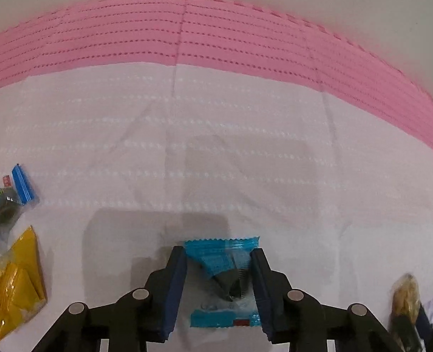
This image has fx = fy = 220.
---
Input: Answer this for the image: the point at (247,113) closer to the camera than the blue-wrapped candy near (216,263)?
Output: no
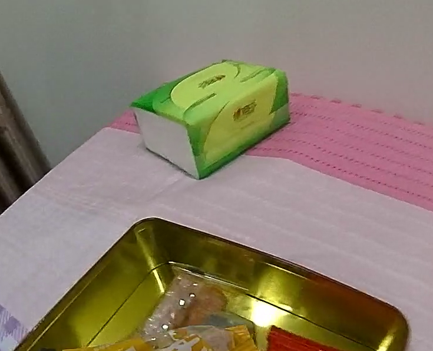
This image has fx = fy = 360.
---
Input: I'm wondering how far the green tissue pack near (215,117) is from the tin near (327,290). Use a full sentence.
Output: The distance from the tin near (327,290) to the green tissue pack near (215,117) is 7.4 inches.
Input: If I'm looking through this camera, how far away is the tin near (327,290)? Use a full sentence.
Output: The tin near (327,290) appears at a camera distance of 7.0 inches.
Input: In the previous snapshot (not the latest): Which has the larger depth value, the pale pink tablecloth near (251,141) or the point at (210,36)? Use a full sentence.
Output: Comparing the point at (210,36) and the pale pink tablecloth near (251,141), the more distant object is the point at (210,36).
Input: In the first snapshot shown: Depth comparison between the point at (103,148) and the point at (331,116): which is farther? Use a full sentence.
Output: Depth comparison of the point at (103,148) and the point at (331,116): the farther is the point at (331,116).
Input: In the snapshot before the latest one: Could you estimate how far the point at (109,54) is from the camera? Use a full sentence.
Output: The distance from the camera to the point at (109,54) comes out to 6.3 inches.
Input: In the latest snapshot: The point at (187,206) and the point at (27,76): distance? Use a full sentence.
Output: Measured in 3D, the distance from the point at (187,206) to the point at (27,76) is 25.5 inches.
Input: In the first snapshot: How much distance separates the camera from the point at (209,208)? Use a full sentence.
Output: Measured from the camera, the point at (209,208) is 5.3 inches away.
